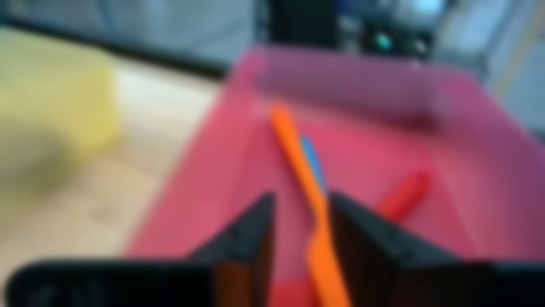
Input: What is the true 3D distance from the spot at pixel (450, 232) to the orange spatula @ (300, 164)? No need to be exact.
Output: ~110 millimeters.
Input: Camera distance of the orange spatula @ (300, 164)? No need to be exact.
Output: ~202 millimeters.
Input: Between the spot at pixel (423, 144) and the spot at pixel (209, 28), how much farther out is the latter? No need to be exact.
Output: ~2918 millimeters.
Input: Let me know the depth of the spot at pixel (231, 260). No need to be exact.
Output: ~56 millimeters.
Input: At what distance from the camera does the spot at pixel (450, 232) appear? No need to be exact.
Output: ~181 millimeters.
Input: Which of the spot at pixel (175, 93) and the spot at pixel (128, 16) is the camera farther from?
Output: The spot at pixel (128, 16).
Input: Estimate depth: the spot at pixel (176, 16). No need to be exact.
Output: ~3388 millimeters.
